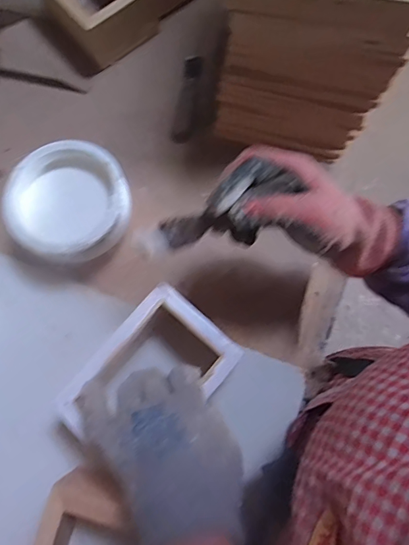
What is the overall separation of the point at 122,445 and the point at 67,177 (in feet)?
0.891

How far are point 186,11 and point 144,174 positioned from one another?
0.719ft

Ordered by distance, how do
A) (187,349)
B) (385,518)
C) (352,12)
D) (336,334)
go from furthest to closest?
(336,334) > (187,349) > (352,12) > (385,518)

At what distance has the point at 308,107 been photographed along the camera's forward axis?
1.371ft

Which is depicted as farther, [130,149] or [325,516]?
[130,149]

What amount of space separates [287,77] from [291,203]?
15.3 centimetres

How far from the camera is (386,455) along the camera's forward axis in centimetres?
24.6

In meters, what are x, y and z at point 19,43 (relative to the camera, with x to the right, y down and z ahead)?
(-0.262, -0.324, 0.552)

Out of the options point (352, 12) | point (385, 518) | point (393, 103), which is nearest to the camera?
point (385, 518)

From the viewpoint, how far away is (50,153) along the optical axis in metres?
0.432

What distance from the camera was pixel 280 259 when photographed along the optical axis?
0.475m

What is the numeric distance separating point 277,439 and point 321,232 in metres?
0.218

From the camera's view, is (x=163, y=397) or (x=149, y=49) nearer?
(x=163, y=397)

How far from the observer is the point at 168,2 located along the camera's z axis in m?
0.506

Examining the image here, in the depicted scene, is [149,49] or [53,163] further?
[149,49]

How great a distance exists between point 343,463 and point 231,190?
0.629 ft

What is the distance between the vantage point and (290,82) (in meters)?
0.388

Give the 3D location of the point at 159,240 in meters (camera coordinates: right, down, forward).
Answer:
(-0.038, -0.027, 0.347)

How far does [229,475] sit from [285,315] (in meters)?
0.201

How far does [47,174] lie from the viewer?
1.418ft

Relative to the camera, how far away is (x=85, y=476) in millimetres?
371

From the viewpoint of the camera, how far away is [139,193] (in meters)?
0.517

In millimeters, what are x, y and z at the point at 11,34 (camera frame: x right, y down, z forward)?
(-276, -340, 556)
